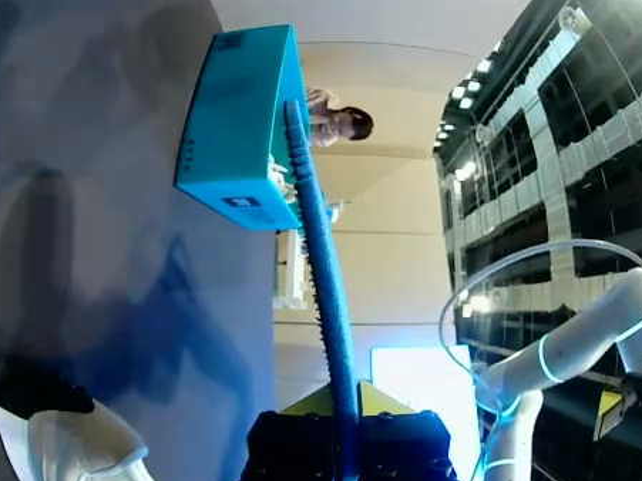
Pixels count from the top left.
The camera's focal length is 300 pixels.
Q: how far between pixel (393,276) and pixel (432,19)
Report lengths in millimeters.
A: 1914 mm
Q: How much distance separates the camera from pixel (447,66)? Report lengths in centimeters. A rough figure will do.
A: 168 cm
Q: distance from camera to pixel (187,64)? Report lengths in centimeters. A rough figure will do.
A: 36 cm
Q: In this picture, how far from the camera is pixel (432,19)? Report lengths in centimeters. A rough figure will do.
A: 121 cm
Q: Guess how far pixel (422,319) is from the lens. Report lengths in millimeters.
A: 2231 mm
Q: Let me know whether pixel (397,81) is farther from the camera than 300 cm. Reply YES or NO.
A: NO
